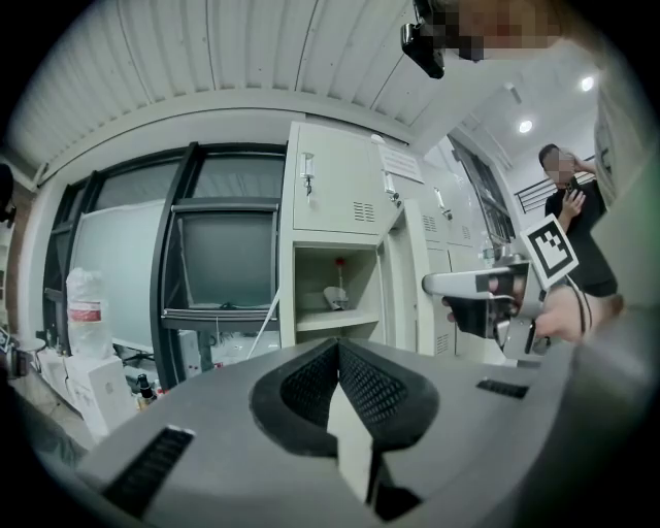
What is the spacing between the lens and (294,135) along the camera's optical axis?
1.444 ft

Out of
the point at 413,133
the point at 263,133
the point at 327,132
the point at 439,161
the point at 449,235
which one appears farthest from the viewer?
the point at 439,161

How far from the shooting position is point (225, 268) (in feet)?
3.41

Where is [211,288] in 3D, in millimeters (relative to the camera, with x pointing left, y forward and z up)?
(897, 1002, -188)

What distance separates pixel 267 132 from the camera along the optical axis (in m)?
1.09

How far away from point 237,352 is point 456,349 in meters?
1.35

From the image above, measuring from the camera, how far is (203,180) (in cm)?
110.6

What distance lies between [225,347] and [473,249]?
1.71 meters

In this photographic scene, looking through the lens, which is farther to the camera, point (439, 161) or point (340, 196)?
point (439, 161)

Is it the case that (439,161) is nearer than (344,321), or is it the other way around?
(344,321)

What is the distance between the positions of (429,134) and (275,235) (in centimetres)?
176.2

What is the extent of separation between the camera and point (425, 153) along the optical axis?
1.38 metres

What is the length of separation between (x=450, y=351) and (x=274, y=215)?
1276 millimetres

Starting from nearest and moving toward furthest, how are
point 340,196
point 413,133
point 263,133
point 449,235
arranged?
1. point 340,196
2. point 449,235
3. point 263,133
4. point 413,133

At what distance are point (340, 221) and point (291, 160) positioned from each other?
0.812 feet

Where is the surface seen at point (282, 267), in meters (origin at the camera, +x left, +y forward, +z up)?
(0.116, 0.358, -0.010)

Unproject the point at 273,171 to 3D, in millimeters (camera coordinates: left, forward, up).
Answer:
(536, 1291, 862)

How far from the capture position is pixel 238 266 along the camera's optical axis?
1.07 meters

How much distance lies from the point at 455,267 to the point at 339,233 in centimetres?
50.4

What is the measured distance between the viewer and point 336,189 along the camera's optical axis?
0.44m

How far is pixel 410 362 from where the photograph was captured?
0.215ft

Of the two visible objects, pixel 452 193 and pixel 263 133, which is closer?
pixel 452 193

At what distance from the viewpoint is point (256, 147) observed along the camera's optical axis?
3.943ft
